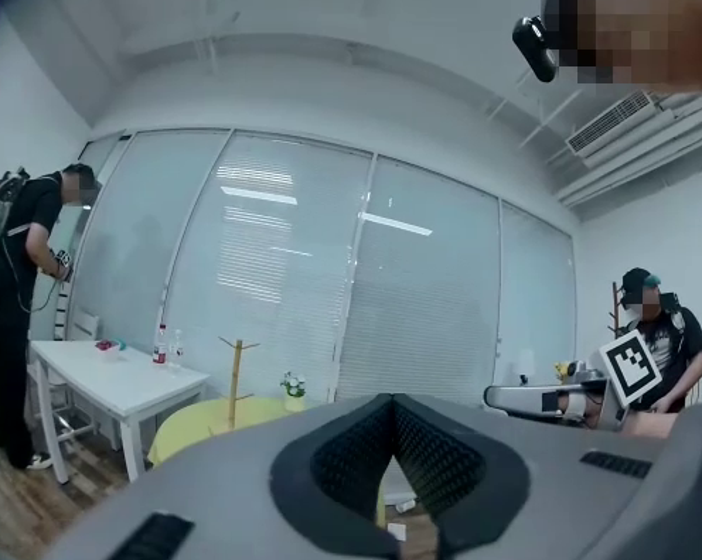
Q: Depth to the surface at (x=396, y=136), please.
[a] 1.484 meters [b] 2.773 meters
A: a
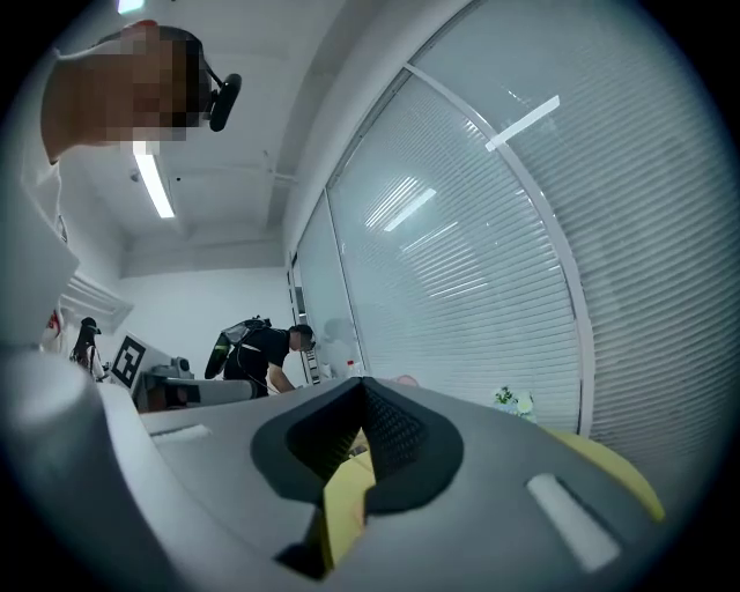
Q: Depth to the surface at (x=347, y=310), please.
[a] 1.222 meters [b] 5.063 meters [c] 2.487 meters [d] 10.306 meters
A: a
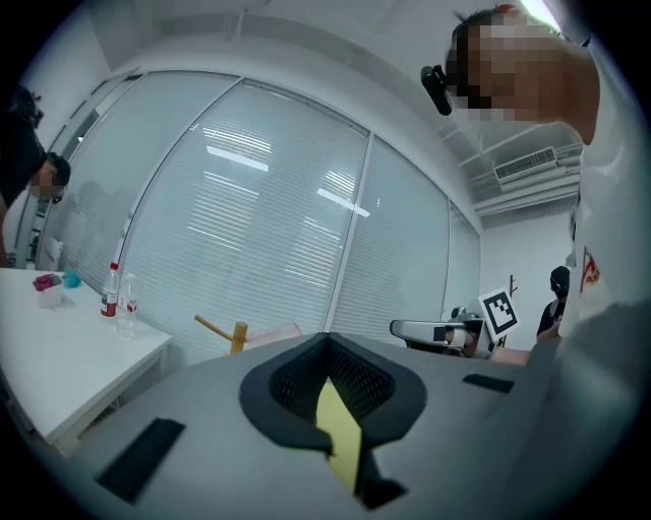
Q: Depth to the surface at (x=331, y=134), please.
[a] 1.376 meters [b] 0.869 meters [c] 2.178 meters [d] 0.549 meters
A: b
